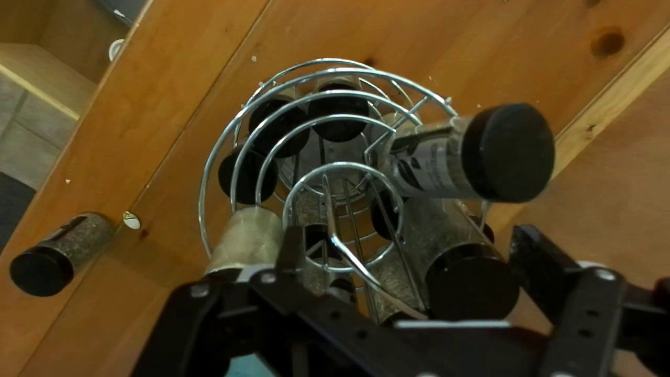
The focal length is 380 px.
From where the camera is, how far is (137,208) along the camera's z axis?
39.1cm

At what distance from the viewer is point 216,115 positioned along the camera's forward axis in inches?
14.23

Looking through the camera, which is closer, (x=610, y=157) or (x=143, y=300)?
(x=610, y=157)

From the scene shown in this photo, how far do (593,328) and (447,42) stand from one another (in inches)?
12.39

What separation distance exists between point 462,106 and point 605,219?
15.4 centimetres

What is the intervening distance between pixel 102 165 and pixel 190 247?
0.12 metres

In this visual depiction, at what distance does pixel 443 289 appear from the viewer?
0.563ft

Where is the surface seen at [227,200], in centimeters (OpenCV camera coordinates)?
(-11.2, 1.0, 39.0)

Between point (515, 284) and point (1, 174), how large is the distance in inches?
56.43

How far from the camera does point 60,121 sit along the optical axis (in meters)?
1.09

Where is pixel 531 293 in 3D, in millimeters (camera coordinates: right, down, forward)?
(72, 38, 143)

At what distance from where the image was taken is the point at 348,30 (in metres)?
0.34

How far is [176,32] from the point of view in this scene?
0.34m

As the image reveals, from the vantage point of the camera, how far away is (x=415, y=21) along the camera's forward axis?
34.2 cm

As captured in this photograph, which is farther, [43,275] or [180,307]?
[43,275]

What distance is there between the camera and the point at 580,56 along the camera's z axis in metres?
0.36

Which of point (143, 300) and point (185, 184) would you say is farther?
point (143, 300)

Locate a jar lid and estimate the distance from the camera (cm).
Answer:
(472, 282), 17.0 cm
